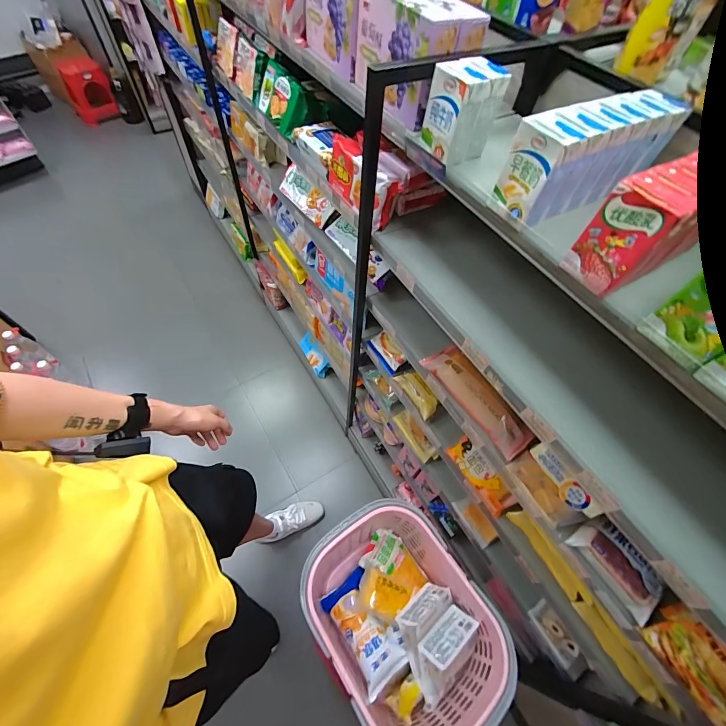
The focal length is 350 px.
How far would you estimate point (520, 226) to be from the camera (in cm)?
45.6

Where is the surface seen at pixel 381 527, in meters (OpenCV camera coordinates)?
(0.051, 0.438, 0.933)

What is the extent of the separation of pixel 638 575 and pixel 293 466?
2034 millimetres

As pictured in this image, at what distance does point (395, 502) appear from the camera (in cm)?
81.9

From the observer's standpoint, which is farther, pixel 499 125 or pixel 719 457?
pixel 499 125

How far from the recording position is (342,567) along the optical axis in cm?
95.0

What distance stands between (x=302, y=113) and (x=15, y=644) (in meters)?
0.99

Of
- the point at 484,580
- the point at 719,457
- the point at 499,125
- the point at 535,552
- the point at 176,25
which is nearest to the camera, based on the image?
the point at 719,457

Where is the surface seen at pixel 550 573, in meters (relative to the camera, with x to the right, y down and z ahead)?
(0.375, 0.422, 0.701)

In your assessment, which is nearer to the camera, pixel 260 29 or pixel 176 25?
pixel 260 29

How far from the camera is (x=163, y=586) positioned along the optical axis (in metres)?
0.35

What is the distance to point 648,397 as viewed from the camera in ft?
1.82

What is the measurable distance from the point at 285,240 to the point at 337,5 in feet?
2.26

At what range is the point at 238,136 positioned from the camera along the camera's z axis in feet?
3.91

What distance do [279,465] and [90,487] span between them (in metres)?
2.06

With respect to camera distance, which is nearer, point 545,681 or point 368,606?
point 368,606

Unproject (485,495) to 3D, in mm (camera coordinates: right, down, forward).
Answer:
(272, 296, 780)

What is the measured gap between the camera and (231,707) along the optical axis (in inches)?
47.51

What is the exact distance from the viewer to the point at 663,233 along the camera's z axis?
33.3 centimetres

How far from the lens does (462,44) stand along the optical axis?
1.705ft

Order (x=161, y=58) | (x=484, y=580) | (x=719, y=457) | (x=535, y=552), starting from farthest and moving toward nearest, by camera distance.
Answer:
(x=161, y=58), (x=484, y=580), (x=535, y=552), (x=719, y=457)

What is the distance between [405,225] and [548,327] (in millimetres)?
353

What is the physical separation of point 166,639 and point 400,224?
735 millimetres
